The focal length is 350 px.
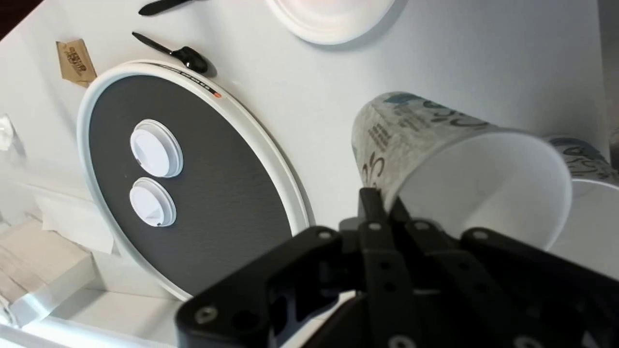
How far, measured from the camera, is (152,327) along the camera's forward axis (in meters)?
0.751

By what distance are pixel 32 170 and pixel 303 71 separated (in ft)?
2.628

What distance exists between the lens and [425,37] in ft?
1.050

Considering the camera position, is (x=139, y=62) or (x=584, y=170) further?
(x=139, y=62)

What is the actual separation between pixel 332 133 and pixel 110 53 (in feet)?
1.216

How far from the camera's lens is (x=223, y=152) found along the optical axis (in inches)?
18.97

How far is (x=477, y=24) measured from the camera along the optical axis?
0.297 meters

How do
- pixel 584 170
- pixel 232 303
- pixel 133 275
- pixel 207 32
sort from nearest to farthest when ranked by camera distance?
1. pixel 232 303
2. pixel 584 170
3. pixel 207 32
4. pixel 133 275

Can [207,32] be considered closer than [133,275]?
Yes

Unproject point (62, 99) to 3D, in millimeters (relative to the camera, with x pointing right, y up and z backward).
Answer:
(-453, 137, -644)

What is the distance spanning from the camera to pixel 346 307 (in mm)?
91

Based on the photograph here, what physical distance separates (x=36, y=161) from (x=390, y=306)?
97.5cm

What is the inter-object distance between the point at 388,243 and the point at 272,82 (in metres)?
0.337

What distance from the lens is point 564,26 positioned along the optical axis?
272 millimetres

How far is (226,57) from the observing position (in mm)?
433

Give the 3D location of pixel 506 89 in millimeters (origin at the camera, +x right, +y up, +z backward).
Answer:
(168, 75, -309)

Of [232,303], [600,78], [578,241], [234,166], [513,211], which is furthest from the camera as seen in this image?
[234,166]

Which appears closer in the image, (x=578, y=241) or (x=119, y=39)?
(x=578, y=241)

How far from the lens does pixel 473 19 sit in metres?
0.297

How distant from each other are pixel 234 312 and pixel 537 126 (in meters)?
0.321

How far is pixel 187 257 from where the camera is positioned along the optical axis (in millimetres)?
650

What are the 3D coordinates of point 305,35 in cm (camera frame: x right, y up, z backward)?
(-0.7, 14.1, -35.8)

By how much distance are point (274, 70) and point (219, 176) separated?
181 millimetres
